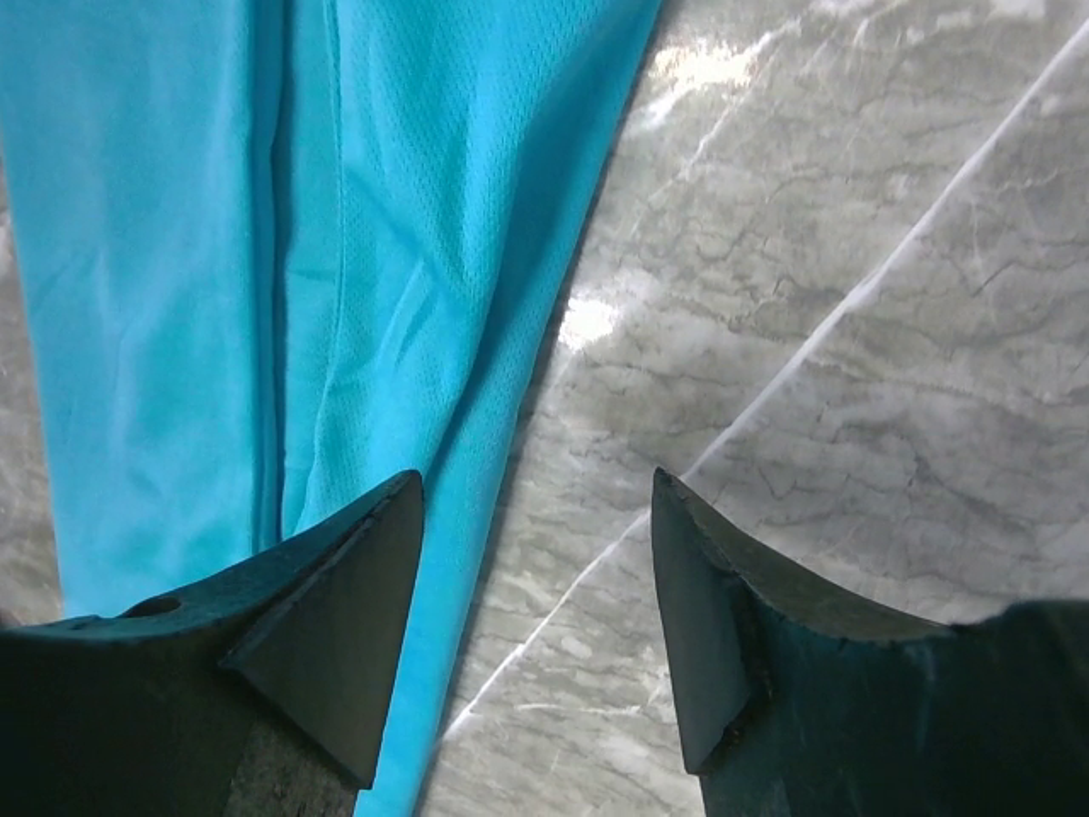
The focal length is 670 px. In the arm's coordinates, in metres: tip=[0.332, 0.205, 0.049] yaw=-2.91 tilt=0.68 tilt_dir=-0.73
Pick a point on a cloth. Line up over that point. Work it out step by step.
Cloth: pixel (300, 213)
Going straight down, the gripper lands at: (595, 435)
Error right in the picture ≈ -0.090 m
Error up in the picture ≈ 0.056 m
Picture right, in the arm's axes = (cos(yaw), sin(yaw)) = (cos(-2.91), sin(-2.91)) = (-0.973, -0.230)
Picture up, in the arm's axes = (-sin(yaw), cos(yaw)) = (0.230, -0.973)
Move = error right × picture right + error up × picture up = -0.090 × (-0.973, -0.230) + 0.056 × (0.230, -0.973) = (0.100, -0.034) m
Target = tip + move = (0.332, 0.205) + (0.100, -0.034) = (0.432, 0.171) m
Length of the move = √(0.100² + (-0.034)²) = 0.106 m
Already lined up (within 0.02 m)? 0.106 ≥ 0.02, so no
